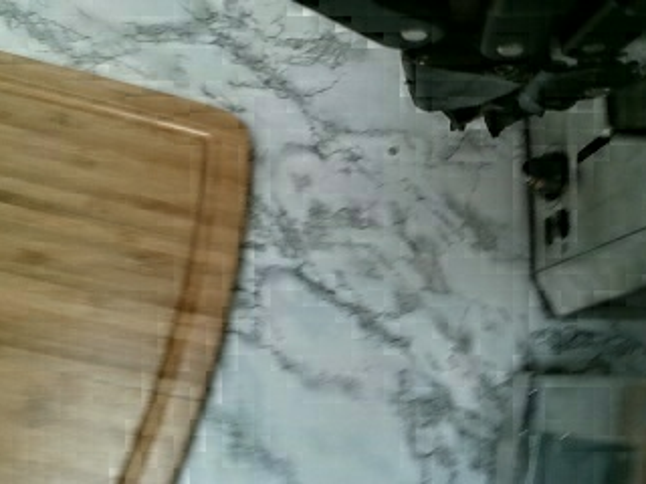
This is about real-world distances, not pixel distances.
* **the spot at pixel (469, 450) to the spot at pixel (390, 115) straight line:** 8.7 in
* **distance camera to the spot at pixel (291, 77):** 16.4 in
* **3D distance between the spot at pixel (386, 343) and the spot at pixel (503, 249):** 4.0 in
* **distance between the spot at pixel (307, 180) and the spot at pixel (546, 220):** 5.9 in
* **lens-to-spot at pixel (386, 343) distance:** 15.0 in
